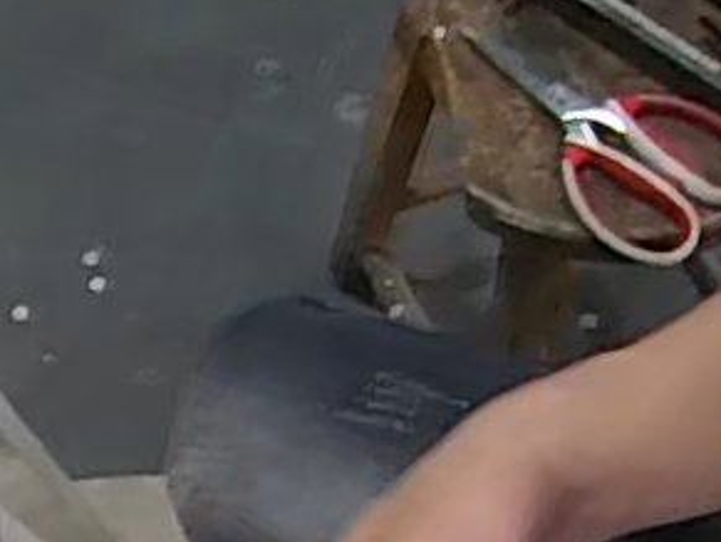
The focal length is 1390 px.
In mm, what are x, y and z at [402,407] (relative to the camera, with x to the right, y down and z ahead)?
(19, 61, 626)

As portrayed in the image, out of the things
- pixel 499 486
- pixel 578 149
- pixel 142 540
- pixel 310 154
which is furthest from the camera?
pixel 310 154

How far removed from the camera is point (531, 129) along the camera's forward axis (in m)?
0.795

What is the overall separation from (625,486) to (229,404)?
237mm

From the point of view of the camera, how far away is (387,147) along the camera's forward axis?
98.8 centimetres

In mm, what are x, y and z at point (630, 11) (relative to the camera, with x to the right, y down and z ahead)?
(152, -146, 800)

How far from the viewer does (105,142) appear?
1.271 metres

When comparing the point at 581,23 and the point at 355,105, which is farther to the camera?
the point at 355,105

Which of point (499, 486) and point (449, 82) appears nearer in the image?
point (499, 486)

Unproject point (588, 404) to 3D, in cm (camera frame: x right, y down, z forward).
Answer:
(7.8, 4.6, 47.6)

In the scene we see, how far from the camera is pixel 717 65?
2.576ft

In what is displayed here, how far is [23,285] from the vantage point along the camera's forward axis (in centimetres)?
124.6

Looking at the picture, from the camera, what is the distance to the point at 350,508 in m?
0.627

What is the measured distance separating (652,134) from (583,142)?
0.038 metres

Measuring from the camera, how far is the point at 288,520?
0.635 metres

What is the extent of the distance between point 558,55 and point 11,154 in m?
0.612

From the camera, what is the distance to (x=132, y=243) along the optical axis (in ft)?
4.191

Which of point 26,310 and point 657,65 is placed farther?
point 26,310

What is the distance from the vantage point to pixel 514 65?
811 millimetres

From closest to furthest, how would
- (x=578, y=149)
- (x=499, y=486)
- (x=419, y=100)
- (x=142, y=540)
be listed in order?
(x=499, y=486), (x=578, y=149), (x=419, y=100), (x=142, y=540)

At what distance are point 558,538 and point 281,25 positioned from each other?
93.9 cm

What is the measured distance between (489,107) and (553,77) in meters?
0.043

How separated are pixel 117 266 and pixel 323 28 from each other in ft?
0.998
